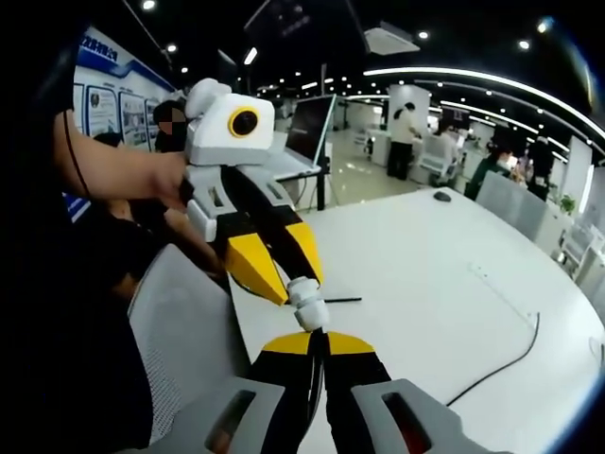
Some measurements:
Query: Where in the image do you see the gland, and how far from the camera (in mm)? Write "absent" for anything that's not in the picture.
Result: (309,303), 109 mm
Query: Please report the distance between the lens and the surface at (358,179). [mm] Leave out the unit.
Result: 3335
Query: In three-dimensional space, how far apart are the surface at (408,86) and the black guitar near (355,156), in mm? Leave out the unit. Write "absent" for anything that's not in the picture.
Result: absent
